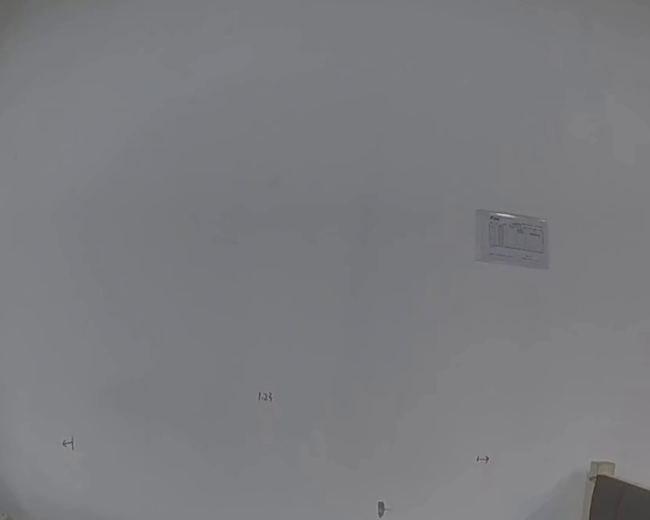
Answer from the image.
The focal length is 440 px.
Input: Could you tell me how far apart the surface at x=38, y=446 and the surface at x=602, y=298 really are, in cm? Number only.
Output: 184.2
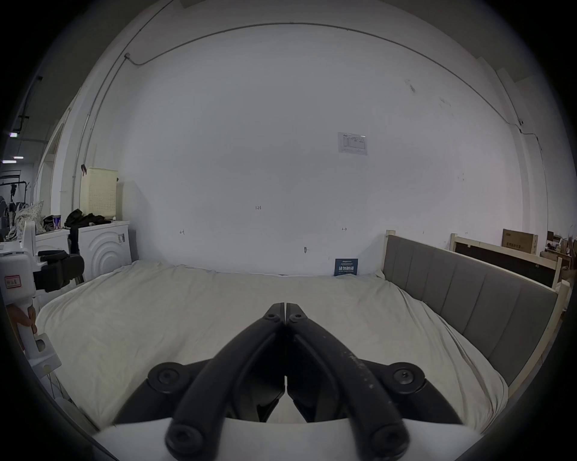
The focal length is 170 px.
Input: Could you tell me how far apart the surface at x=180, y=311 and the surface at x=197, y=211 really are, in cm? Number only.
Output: 80.8
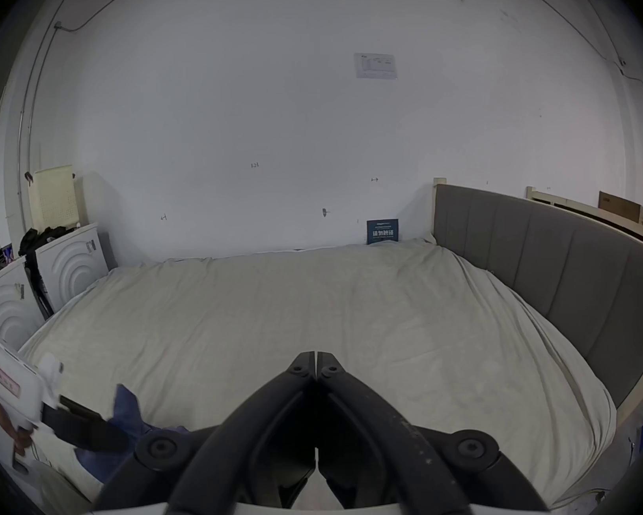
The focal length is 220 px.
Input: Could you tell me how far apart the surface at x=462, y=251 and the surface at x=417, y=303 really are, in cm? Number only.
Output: 39.6
